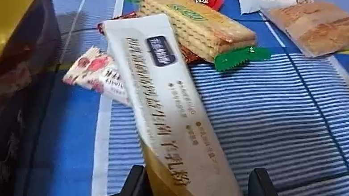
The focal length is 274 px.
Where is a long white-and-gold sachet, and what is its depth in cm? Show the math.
Position in the image: (173, 120)
Opposite edges: (146, 173), (221, 148)
Apparent size = √((221 − 146)² + (173 − 148)²) = 79 px
Physical size ≈ 3.5 cm
Depth = focal length × physical size / apparent size = 274 × 3.5 / 79 = 12.1 cm
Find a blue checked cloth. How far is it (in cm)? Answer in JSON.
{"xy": [289, 129], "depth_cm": 15.2}
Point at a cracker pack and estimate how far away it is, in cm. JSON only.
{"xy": [200, 27], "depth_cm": 17.2}
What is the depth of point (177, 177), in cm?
10.9
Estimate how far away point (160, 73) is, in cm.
14.2
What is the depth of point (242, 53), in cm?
18.1
